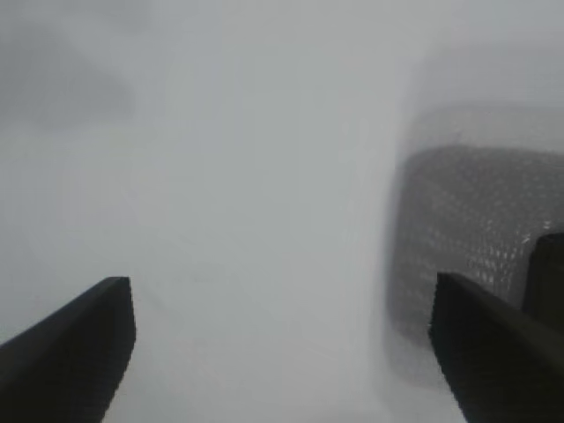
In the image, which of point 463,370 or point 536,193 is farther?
point 536,193

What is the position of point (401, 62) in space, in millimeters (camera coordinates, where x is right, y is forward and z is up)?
(77, 308, 93)

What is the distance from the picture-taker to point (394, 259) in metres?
0.333

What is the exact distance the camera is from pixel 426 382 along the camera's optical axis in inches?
13.74

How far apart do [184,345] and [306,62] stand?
8.53 inches

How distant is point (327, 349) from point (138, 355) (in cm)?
13.7

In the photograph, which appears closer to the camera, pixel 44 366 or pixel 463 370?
pixel 44 366

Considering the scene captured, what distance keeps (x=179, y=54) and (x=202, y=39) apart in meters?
0.018

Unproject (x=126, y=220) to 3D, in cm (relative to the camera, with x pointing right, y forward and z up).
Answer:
(-11.0, 31.3, -1.4)

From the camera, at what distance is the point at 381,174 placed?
0.321m

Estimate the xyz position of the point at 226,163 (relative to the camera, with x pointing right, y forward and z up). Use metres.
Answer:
(-0.041, 0.311, 0.025)

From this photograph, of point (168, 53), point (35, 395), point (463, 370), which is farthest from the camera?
point (168, 53)

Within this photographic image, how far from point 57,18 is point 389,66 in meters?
0.215

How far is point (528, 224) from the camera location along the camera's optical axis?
0.335m

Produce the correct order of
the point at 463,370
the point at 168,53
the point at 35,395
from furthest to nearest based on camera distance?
the point at 168,53 > the point at 463,370 > the point at 35,395

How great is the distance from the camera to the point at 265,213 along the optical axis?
31.9 centimetres

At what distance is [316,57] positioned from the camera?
30.3 cm

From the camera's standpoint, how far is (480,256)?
33.6cm

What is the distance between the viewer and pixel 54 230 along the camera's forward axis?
0.310 m

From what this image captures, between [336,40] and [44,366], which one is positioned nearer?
[44,366]

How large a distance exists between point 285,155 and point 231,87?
58 millimetres

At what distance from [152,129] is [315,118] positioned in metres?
0.110

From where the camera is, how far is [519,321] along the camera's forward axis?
3.73 inches
